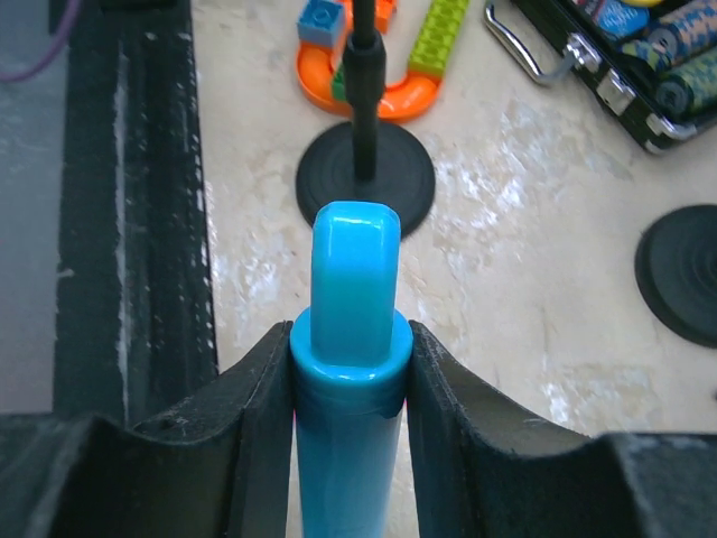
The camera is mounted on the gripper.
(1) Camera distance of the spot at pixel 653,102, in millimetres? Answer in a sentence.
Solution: The spot at pixel 653,102 is at a depth of 369 millimetres.
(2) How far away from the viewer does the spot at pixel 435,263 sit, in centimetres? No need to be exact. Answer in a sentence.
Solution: The spot at pixel 435,263 appears at a camera distance of 37 centimetres.
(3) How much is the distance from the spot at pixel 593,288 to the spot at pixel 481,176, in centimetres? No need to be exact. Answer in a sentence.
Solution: The straight-line distance between the spot at pixel 593,288 and the spot at pixel 481,176 is 12 centimetres.
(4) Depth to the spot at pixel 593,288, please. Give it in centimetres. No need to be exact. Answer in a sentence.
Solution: From where the picture was taken, the spot at pixel 593,288 is about 36 centimetres away.
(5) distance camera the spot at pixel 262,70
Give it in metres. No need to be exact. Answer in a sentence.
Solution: The camera is separated from the spot at pixel 262,70 by 0.43 metres.
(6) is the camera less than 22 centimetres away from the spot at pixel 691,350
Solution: No
